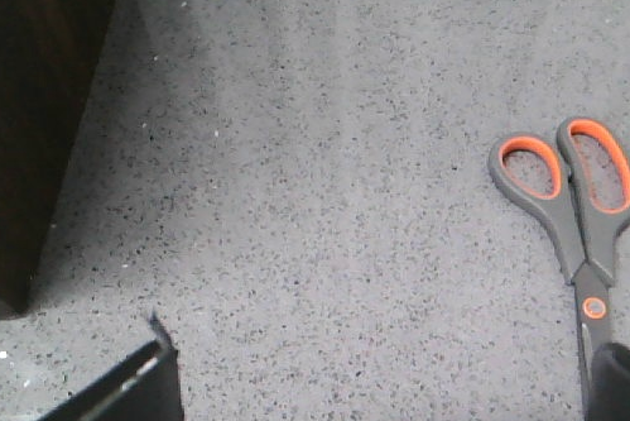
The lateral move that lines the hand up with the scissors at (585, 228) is 10 cm to the right.
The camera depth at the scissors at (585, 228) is 32 cm.
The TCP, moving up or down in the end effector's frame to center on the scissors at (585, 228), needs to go 5 cm down.
